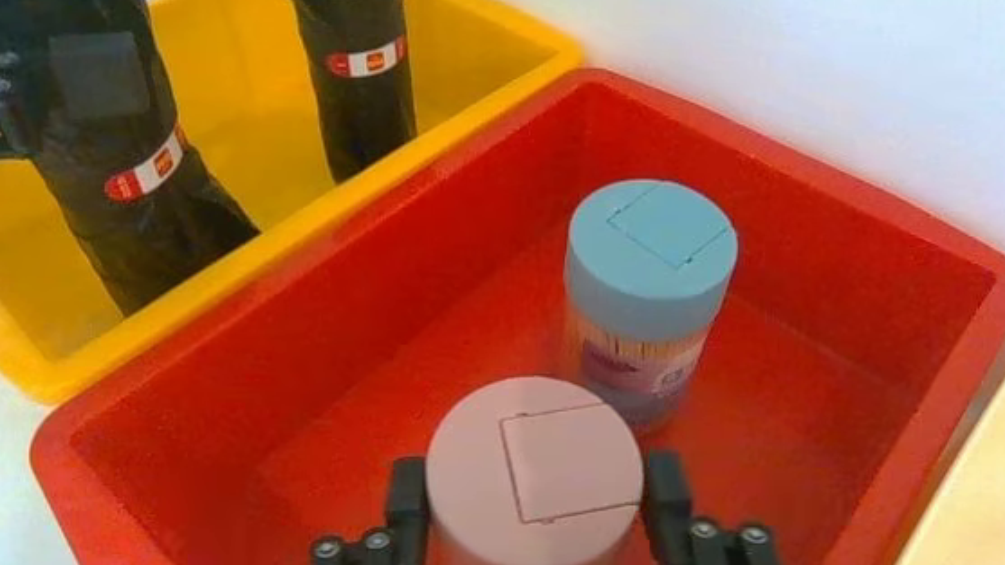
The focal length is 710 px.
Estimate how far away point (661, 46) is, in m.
0.284
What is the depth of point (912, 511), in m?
0.168
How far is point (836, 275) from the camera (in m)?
0.255
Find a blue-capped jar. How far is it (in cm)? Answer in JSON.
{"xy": [652, 255], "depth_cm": 20.1}
